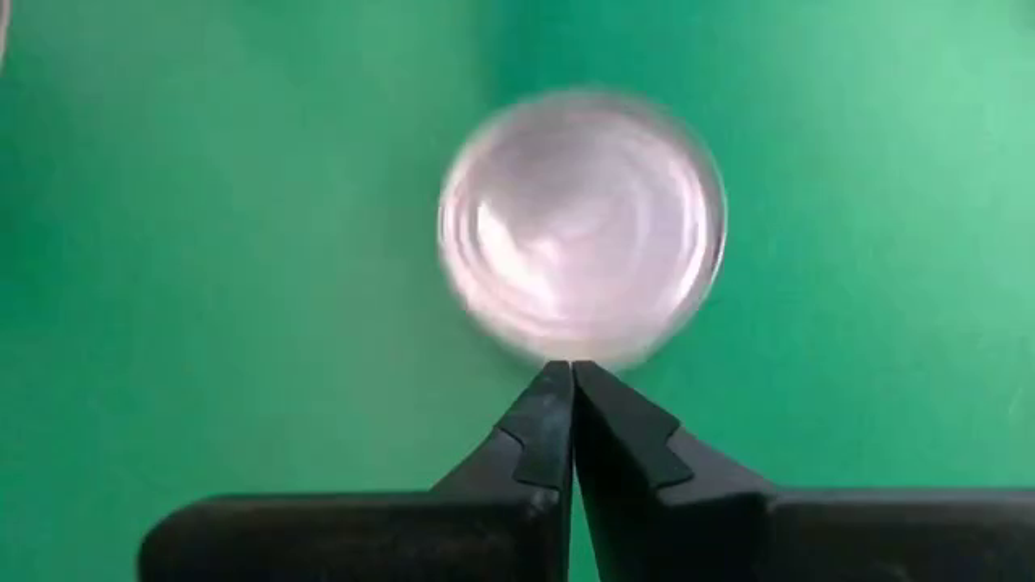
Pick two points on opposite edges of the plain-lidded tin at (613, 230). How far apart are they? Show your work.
Physical size ~ 10.6 cm
Edge pixels: (439, 212), (723, 242)
Apparent size = sqrt((723 - 439)**2 + (242 - 212)**2) = 286 px
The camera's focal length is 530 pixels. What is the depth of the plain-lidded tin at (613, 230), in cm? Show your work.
Depth = focal length * physical size / apparent size = 530 * 10.6 / 286 = 19.6 cm
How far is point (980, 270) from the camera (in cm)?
18.0
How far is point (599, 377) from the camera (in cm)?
9.6
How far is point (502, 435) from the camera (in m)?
0.07
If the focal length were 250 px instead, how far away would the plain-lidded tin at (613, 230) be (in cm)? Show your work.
Depth = focal length * physical size / apparent size = 250 * 10.6 / 286 = 9.3 cm
